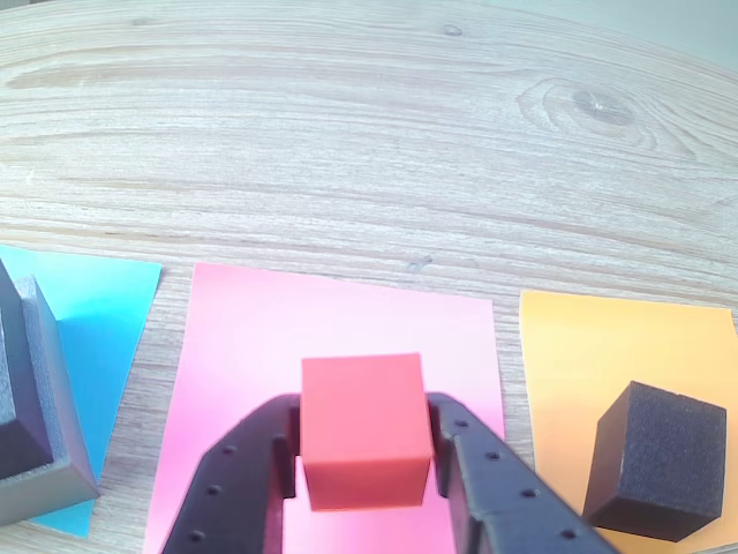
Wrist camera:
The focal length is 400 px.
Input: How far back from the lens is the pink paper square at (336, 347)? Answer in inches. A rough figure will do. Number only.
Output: 8
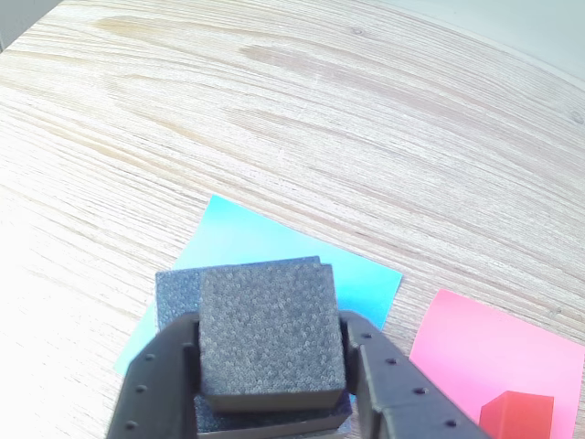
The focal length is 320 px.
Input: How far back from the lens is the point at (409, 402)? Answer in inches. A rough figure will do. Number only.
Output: 3
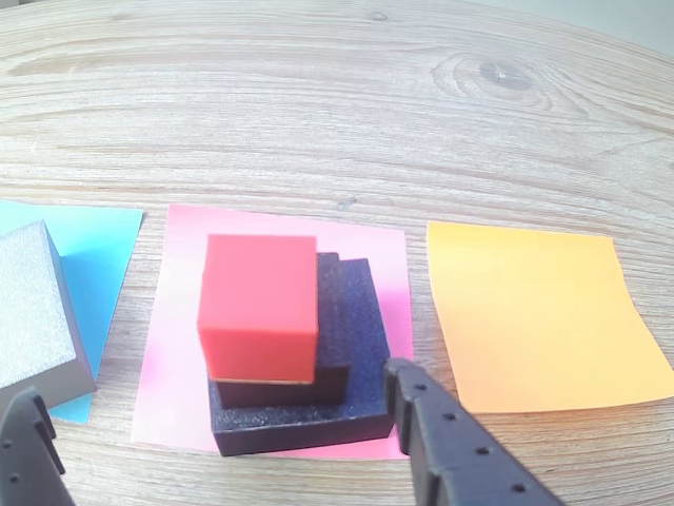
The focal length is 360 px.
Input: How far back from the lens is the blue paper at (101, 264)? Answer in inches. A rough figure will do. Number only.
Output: 10
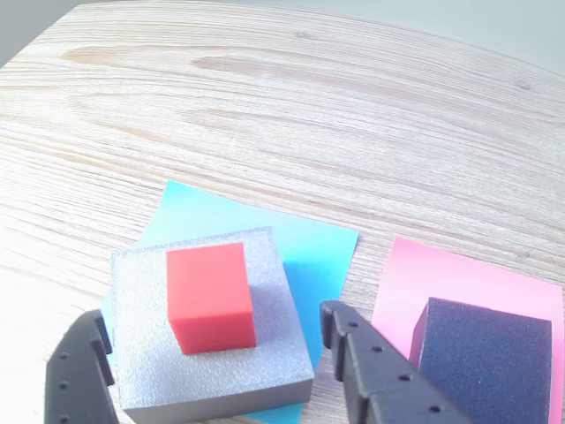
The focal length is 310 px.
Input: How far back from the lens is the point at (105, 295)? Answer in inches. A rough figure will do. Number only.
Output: 8
